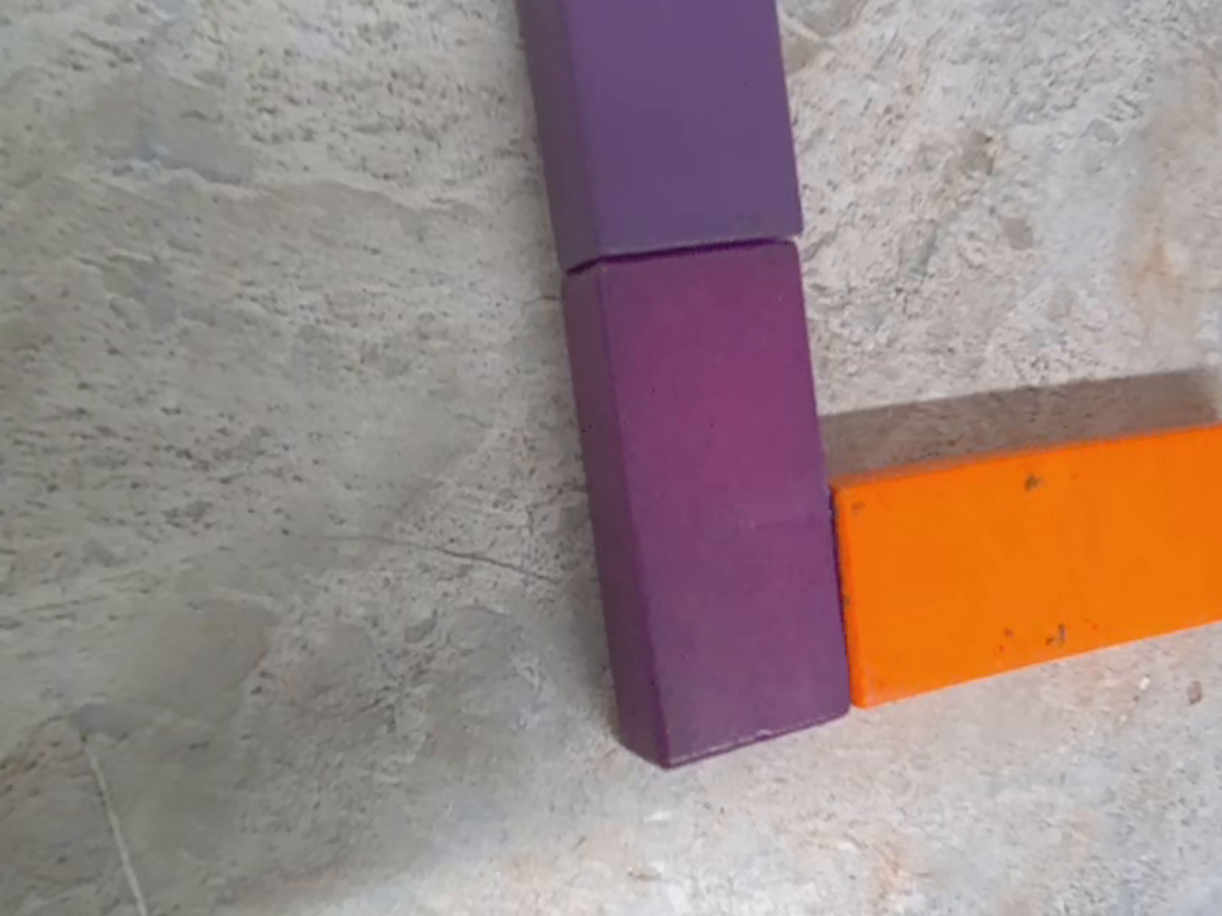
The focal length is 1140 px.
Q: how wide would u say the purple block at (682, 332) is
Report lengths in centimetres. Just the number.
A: 3.0
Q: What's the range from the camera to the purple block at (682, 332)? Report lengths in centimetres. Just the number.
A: 13.7
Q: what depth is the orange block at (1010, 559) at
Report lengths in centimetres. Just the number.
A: 15.8
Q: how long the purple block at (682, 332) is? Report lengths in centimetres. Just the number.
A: 5.7
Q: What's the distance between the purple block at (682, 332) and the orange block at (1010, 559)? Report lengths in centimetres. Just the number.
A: 5.7
